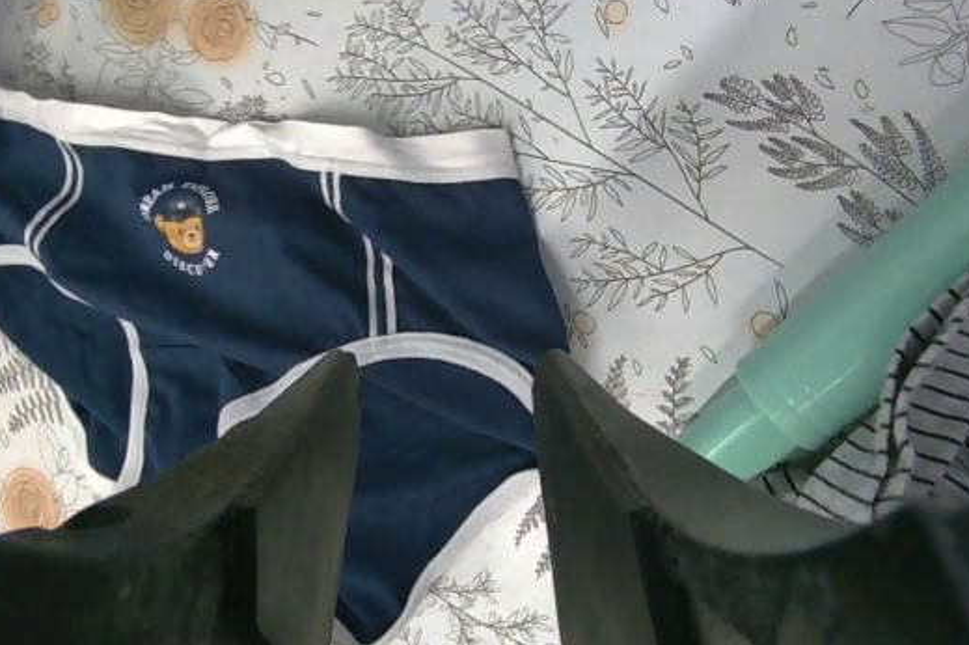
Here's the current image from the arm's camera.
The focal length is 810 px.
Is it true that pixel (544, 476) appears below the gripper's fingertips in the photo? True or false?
True
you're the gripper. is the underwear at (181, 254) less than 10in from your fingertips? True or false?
True
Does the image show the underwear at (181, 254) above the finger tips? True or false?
True
